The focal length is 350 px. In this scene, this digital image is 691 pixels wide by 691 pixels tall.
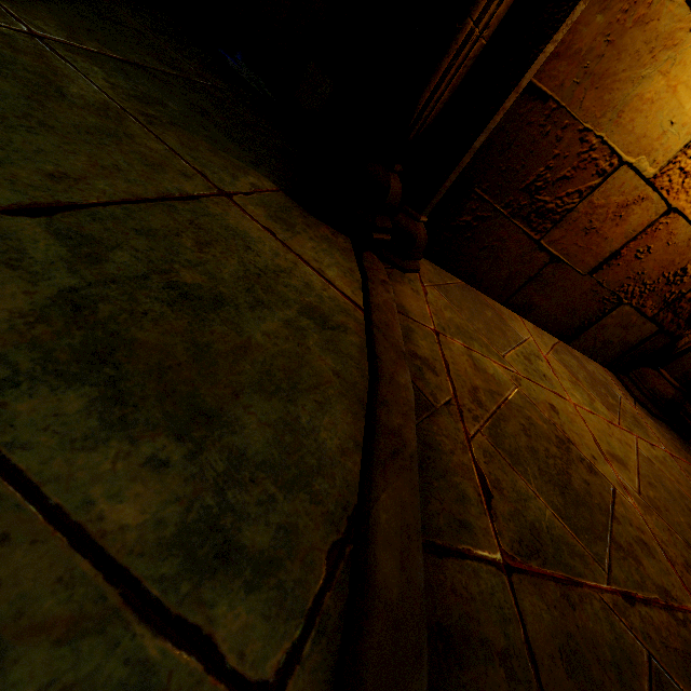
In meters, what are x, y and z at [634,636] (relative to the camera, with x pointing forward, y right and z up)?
(1.11, 0.93, -0.94)

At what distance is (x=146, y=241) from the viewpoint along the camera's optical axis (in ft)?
3.39

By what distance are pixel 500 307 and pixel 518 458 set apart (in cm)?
165

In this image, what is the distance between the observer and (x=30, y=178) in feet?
3.14

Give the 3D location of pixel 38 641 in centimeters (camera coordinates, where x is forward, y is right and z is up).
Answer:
(44, -39, -38)

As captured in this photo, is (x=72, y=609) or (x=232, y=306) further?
(x=232, y=306)

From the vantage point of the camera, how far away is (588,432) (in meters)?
2.04

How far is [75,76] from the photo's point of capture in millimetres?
1472

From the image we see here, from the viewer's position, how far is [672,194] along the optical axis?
89.4 inches

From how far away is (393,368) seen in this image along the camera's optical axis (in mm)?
1228

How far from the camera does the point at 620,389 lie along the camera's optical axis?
3.09 metres

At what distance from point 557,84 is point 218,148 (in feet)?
6.13

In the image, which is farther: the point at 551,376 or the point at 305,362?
the point at 551,376

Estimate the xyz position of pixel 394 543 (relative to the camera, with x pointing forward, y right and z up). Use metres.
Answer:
(0.77, 0.11, -0.44)

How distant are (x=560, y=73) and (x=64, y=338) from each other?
2.55m

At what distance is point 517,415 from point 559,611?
0.85m

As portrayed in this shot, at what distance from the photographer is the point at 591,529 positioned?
139cm

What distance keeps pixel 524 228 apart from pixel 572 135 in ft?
1.89

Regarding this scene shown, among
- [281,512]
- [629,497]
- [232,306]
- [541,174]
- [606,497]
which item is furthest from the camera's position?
[541,174]

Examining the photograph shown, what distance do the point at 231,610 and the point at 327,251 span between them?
1.40m

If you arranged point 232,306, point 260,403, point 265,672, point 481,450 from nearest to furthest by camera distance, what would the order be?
point 265,672 → point 260,403 → point 232,306 → point 481,450

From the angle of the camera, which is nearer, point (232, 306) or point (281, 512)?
point (281, 512)

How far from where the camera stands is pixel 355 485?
0.85m
